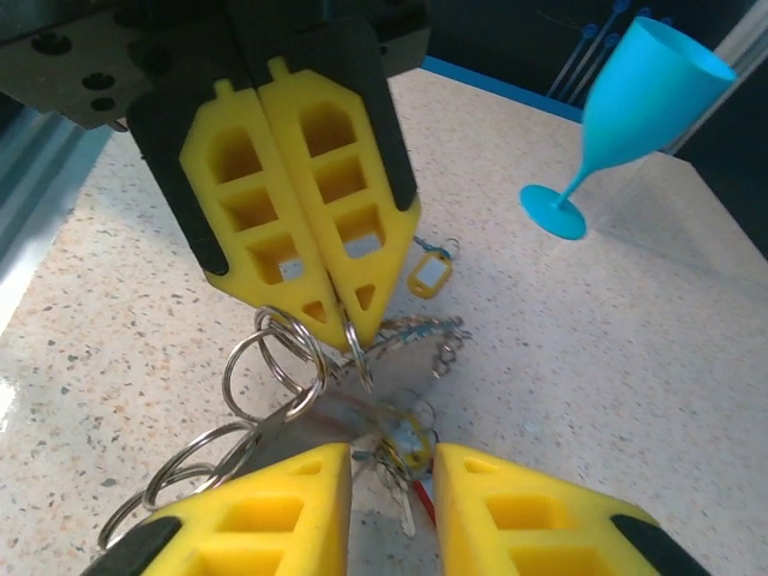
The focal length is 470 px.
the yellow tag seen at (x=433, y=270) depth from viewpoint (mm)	340
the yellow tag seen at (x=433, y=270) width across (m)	0.024
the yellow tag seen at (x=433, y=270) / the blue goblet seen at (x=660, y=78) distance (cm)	20.6
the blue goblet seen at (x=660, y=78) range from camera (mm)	323
